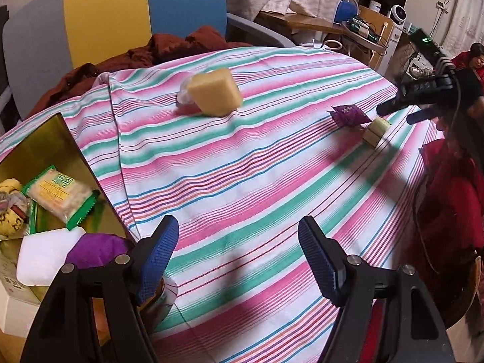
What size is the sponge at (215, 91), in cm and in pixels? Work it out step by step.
Physical size ~ 6.1 cm
Edge pixels: (194, 102), (235, 83)
Size in the image = sqrt((235 - 194)**2 + (102 - 83)**2) = 45 px
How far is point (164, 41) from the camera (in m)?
0.583
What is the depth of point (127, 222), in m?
0.174
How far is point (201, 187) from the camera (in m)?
0.214
